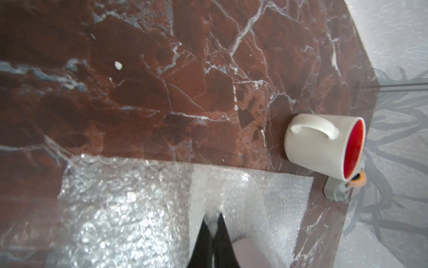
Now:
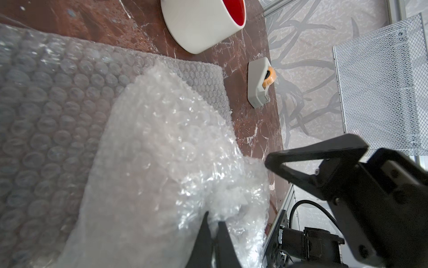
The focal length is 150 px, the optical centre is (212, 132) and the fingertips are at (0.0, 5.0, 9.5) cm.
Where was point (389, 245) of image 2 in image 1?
out of view
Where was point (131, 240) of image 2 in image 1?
out of view
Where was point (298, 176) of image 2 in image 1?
out of view
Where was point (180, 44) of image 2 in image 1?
[288, 157]
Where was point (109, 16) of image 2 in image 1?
[255, 149]
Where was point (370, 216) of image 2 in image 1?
out of view
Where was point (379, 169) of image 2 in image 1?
out of view
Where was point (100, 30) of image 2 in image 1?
[247, 160]
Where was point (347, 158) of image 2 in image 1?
out of view
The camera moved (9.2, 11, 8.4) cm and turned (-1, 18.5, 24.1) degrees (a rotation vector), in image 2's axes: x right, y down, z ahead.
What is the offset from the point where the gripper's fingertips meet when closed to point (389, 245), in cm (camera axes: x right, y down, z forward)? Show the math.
Same point in image 1: out of view, so can't triangulate
Depth ~ 10.3 cm
Right of the camera ~ 12.2 cm
Down from the camera ~ 7.2 cm
Offset = (right, down, depth) - fingertips = (12.2, 7.2, 10.3) - (0.0, 5.0, 9.5) = (12.2, 2.2, 0.8) cm
Between the fingers? no
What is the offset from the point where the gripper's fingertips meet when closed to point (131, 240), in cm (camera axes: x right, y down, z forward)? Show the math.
Same point in image 1: out of view, so can't triangulate
Depth ~ 8.0 cm
Right of the camera ~ -4.3 cm
Down from the camera ~ 5.4 cm
Offset = (right, down, depth) - fingertips = (-4.3, 5.4, 8.0) - (0.0, 5.0, 9.5) = (-4.3, 0.4, -1.5) cm
Between the fingers? maybe
